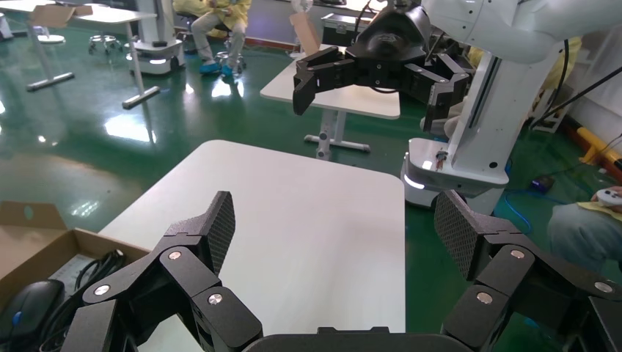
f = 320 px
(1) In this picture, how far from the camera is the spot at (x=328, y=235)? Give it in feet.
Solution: 2.2 ft.
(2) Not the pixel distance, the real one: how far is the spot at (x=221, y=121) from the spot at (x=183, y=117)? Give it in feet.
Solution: 1.1 ft.
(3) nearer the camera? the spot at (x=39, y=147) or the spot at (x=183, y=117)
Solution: The spot at (x=39, y=147).
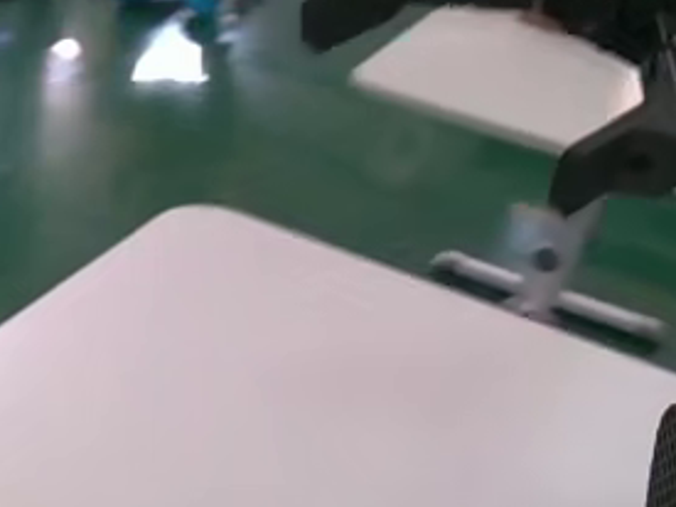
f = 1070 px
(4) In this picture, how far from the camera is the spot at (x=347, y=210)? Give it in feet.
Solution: 8.9 ft.
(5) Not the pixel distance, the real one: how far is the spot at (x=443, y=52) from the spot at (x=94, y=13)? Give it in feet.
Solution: 7.9 ft.
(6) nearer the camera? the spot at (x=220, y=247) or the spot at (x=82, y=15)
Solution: The spot at (x=220, y=247).
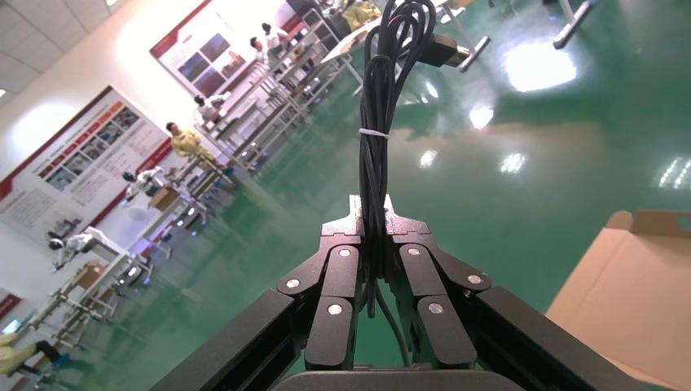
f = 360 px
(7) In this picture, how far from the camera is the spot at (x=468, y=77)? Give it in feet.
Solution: 9.9 ft.
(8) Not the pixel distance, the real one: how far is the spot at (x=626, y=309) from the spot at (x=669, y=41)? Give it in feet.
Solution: 6.8 ft.
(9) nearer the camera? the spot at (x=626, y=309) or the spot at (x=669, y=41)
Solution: The spot at (x=626, y=309).
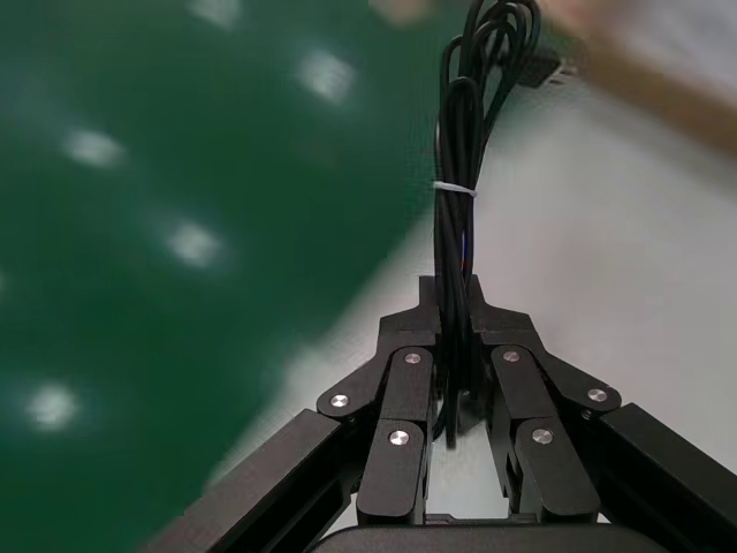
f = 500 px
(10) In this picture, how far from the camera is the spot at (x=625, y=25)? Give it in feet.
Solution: 1.3 ft.
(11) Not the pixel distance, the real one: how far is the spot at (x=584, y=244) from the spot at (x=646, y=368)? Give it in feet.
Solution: 0.3 ft.
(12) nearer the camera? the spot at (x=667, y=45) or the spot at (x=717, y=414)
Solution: The spot at (x=717, y=414).
